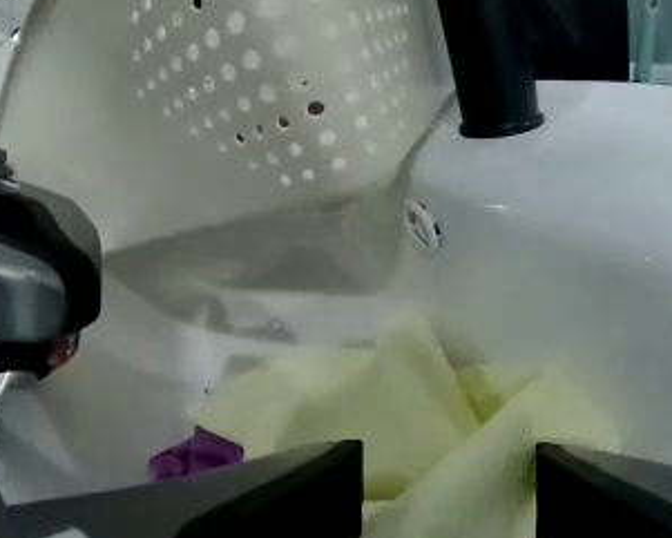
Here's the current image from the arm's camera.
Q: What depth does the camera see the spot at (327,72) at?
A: 10.5 cm
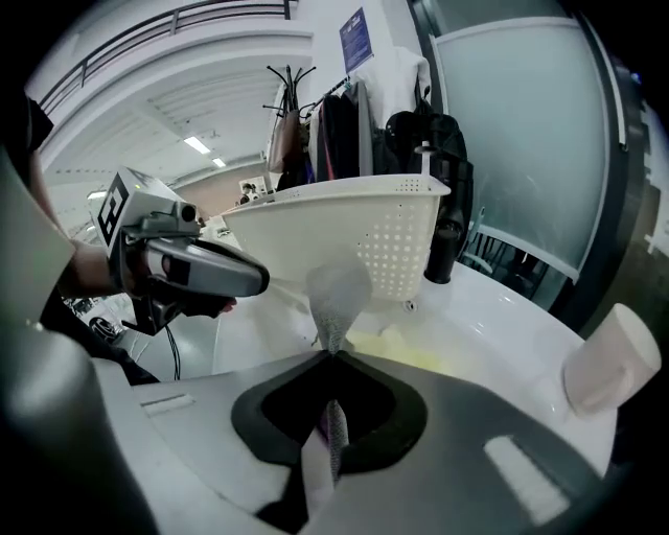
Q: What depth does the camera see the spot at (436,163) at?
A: 36.3 cm
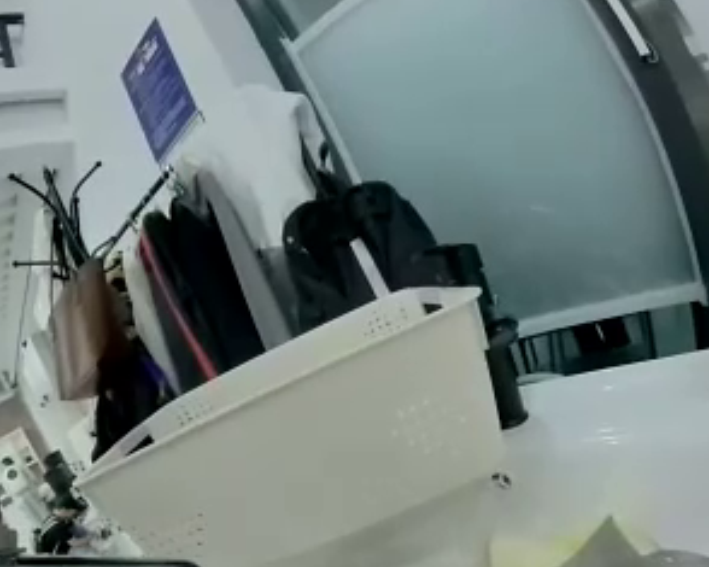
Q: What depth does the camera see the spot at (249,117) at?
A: 88.5 cm
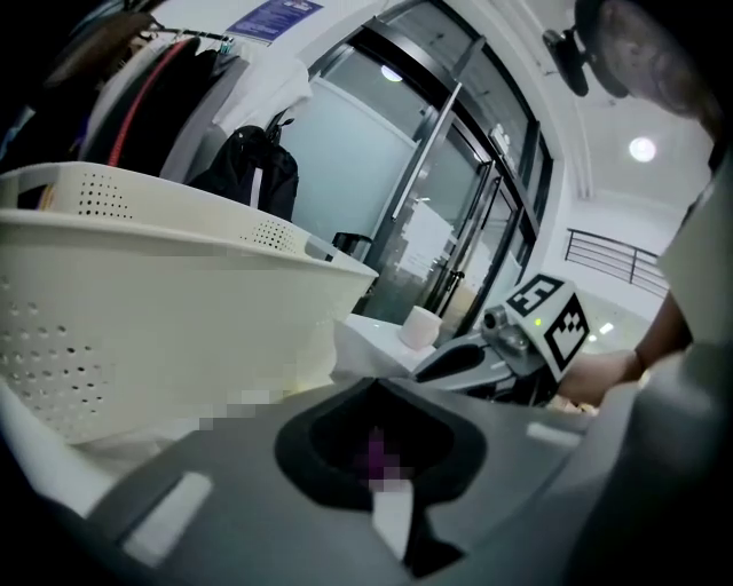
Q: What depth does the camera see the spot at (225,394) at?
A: 11.8 cm
